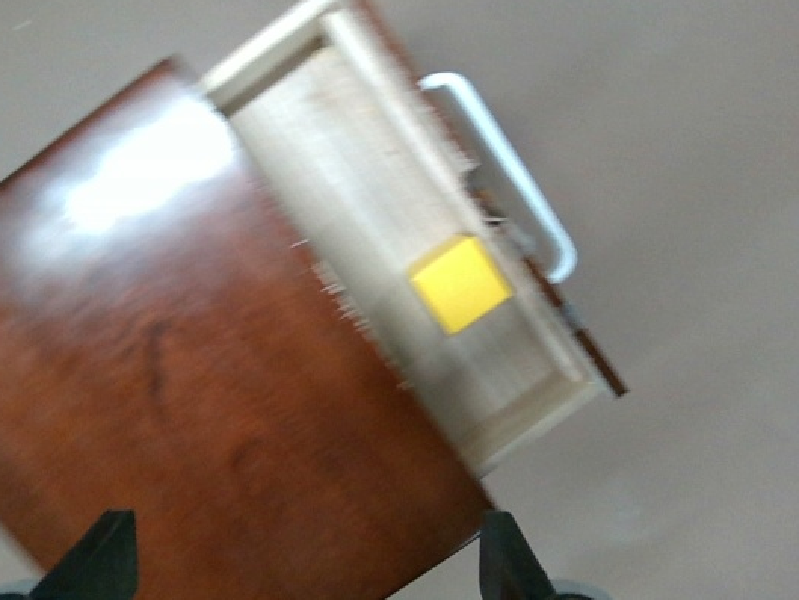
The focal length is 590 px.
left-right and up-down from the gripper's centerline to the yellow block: 85 mm right / 56 mm up
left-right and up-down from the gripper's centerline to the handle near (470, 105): 102 mm right / 186 mm up
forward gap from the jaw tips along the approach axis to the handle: 287 mm
